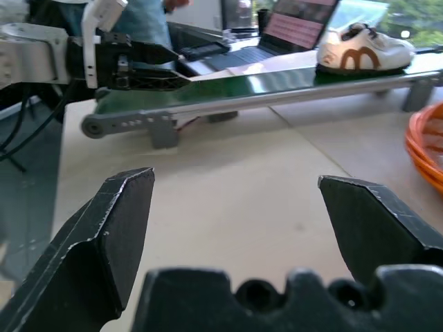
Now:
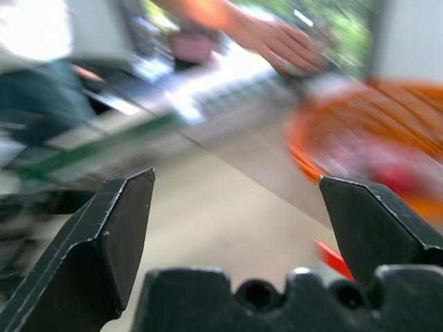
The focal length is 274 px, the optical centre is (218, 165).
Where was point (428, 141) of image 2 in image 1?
out of view
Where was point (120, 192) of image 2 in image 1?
on the gripper
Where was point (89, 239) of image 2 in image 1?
on the gripper
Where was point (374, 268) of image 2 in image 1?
on the gripper
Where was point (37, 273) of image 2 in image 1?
on the gripper
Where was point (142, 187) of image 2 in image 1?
on the gripper
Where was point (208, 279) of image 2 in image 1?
on the gripper
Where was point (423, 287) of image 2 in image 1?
on the gripper
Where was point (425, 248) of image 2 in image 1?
on the gripper
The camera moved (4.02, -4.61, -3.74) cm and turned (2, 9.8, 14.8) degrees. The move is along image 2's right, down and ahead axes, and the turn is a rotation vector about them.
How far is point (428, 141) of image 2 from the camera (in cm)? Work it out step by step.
Match in image 1: out of view, so can't triangulate
Depth by eye: about 38.0 cm
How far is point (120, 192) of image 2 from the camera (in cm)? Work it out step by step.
Match in image 1: it moves with the camera, so can't triangulate
Depth by eye: about 7.2 cm
